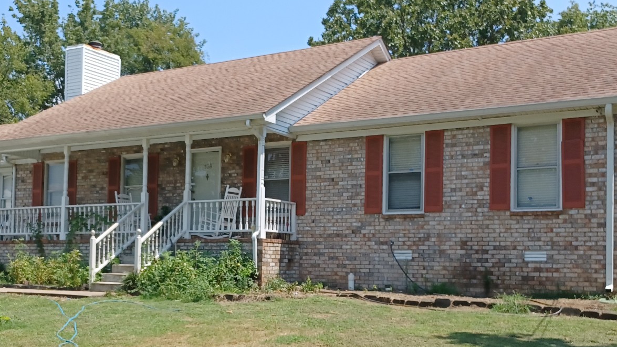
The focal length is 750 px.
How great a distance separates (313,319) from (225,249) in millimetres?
5446

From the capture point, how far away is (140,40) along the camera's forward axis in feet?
142

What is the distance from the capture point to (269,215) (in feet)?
49.4

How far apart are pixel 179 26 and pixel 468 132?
39.7m

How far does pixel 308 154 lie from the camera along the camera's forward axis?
16.0 meters

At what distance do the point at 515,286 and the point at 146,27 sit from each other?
130 feet

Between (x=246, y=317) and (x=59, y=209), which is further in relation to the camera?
(x=59, y=209)

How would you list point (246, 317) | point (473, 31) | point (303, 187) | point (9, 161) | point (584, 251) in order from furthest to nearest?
1. point (473, 31)
2. point (9, 161)
3. point (303, 187)
4. point (584, 251)
5. point (246, 317)

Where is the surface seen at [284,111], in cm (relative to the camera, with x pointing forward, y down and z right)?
(1564, -128, -51)

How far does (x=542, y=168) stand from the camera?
13.7 metres

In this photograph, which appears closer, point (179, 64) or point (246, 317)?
point (246, 317)

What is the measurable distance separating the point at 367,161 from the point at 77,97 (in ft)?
34.7

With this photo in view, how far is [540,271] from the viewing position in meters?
13.3

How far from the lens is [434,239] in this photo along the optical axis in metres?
14.3

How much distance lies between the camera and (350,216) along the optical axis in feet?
50.1

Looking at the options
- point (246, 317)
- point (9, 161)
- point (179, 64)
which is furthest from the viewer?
point (179, 64)

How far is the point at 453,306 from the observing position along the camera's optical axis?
453 inches

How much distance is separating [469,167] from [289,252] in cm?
402

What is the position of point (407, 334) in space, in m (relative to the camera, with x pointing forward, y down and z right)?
(8.58, 1.84, 1.13)

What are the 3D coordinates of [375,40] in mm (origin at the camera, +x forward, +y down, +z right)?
(19261, -3321, 1667)

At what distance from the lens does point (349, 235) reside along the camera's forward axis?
1520 cm

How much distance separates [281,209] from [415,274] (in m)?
3.05

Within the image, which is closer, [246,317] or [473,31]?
[246,317]
